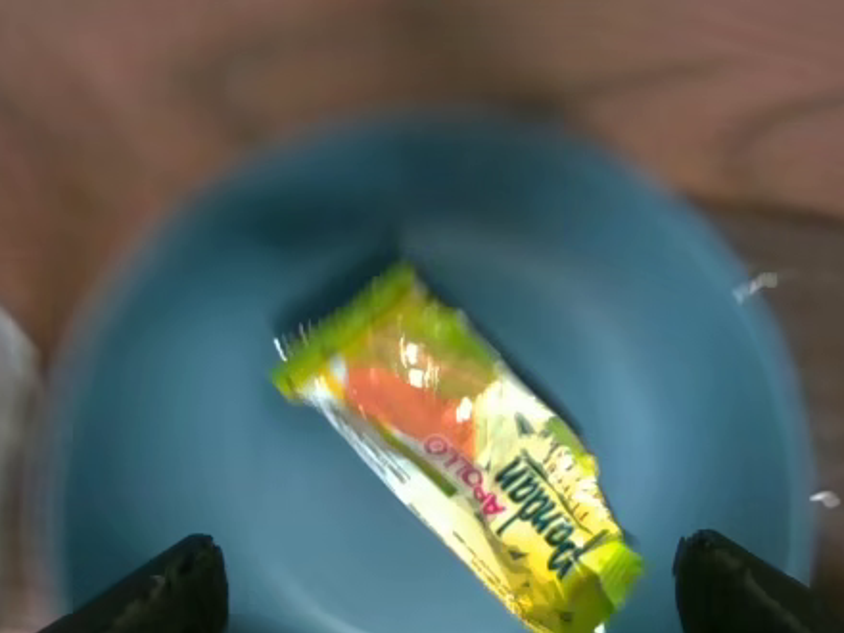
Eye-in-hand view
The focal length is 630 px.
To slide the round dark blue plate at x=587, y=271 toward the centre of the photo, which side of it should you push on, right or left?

Right.

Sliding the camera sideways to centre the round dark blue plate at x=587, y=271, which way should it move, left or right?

Right.

